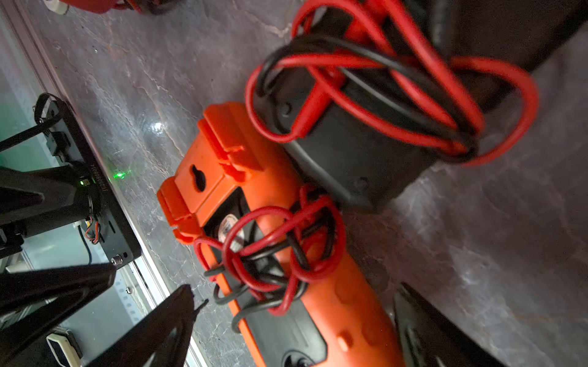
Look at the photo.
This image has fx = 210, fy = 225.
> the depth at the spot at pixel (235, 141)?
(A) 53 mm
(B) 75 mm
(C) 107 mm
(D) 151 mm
(C) 107 mm
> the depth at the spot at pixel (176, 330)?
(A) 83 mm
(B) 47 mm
(A) 83 mm
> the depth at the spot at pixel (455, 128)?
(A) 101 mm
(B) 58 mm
(B) 58 mm
